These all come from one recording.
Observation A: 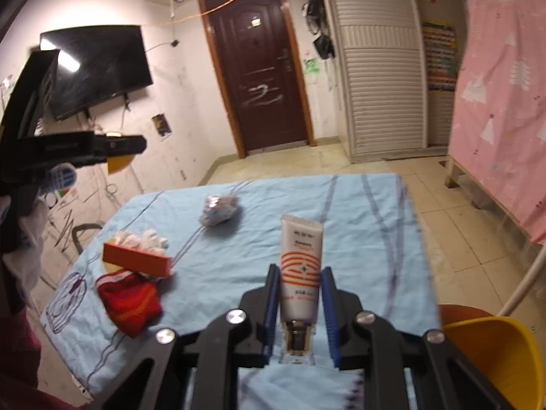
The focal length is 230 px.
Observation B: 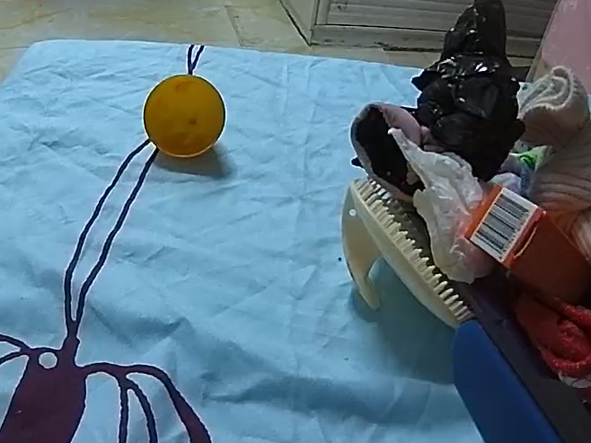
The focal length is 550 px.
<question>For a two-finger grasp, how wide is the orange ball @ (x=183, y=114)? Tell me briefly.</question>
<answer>The real-world width of the orange ball @ (x=183, y=114) is close to 4 centimetres.</answer>
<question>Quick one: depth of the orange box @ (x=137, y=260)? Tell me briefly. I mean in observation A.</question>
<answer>In camera coordinates, the orange box @ (x=137, y=260) has a depth of 21 centimetres.</answer>
